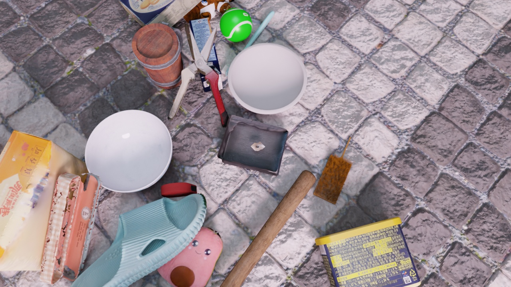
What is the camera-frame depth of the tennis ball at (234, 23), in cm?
73.3
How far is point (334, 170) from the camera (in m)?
0.657
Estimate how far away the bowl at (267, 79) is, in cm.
70.5
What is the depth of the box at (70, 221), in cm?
57.8
